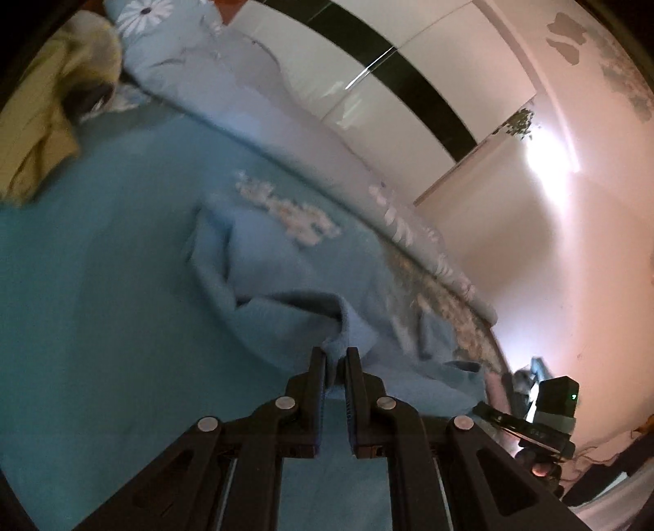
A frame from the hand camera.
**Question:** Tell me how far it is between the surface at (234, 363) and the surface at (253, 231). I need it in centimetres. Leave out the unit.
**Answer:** 13.3

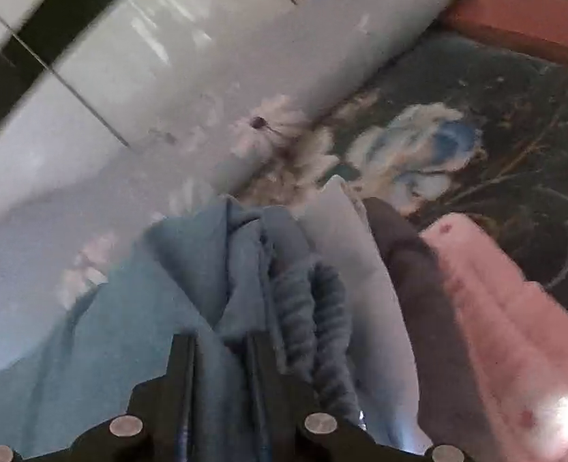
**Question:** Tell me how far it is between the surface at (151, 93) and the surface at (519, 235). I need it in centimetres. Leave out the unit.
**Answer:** 176.9

